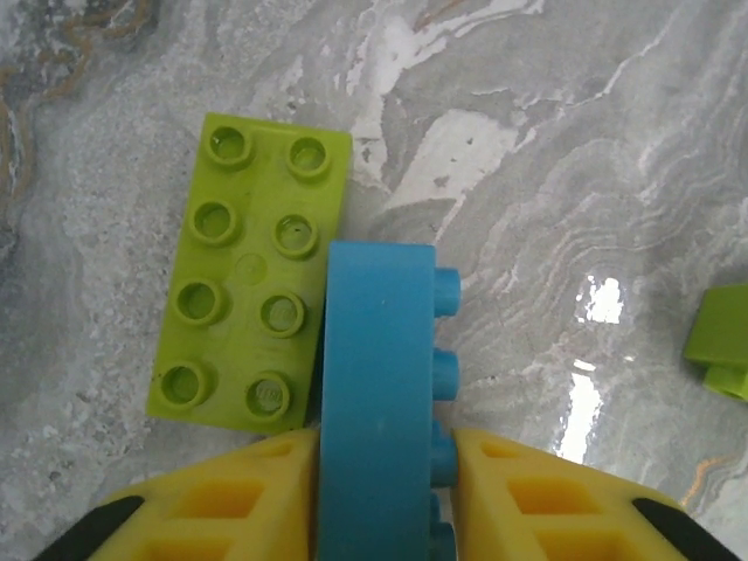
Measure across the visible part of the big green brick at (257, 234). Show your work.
Physical size ≈ 6.2 cm
Opposite edges: (223, 426), (277, 123)
Size in the image = √((277 − 223)² + (426 − 123)²) = 308 px
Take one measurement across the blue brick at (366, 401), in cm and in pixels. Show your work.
Physical size ≈ 1.9 cm
Opposite edges: (322, 400), (433, 404)
Size in the image = √((433 − 322)² + (404 − 400)²) = 111 px
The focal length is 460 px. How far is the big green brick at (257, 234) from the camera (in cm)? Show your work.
Depth = focal length × physical size / size in the image = 460 × 6.2 / 308 = 9.3 cm
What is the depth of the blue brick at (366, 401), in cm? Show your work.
Depth = focal length × physical size / size in the image = 460 × 1.9 / 111 = 7.9 cm
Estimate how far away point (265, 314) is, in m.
0.090
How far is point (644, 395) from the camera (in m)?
0.112
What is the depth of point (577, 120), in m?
0.119
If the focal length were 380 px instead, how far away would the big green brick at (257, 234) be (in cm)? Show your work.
Depth = focal length × physical size / size in the image = 380 × 6.2 / 308 = 7.6 cm
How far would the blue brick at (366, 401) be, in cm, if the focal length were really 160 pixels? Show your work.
Depth = focal length × physical size / size in the image = 160 × 1.9 / 111 = 2.7 cm
